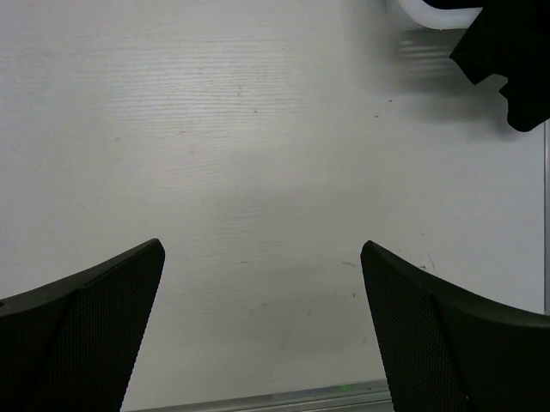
### So which is further, the shorts at (516,51) or pixel (453,124)? Tell me briefly.
Pixel (453,124) is further away.

### Is pixel (286,161) at less than 450 mm from the camera?
yes

### Tell me if pixel (24,266) is farther away than pixel (130,369).
yes

### How far is the shorts at (516,51) to pixel (453,124)? Tell me briefly.
It comes to 110 mm.

### What's the distance from my viewpoint to pixel (229,149)? Tell me briefly.
It's about 346 mm away.

### Pixel (380,108) — depth? Tell me briefly.
I'd say 353 mm.

### distance camera pixel (272,330)
Tell me briefly.
Pixel (272,330) sits about 371 mm away.

